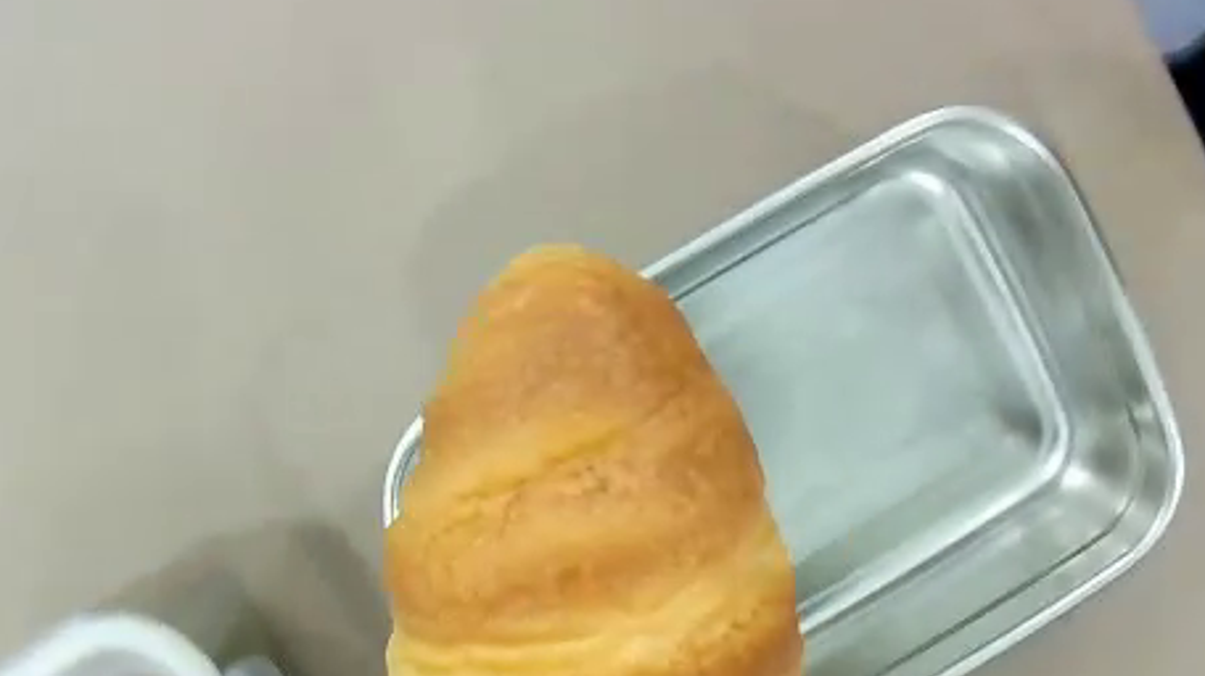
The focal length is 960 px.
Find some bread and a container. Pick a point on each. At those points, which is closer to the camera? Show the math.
Bread: at (598, 637), depth ≈ 9.8 cm
Container: at (915, 320), depth ≈ 26.1 cm
Compare the depths: 9.8 < 26.1
Answer: bread
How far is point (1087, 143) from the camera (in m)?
0.248
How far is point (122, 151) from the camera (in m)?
0.258
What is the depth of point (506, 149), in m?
0.256
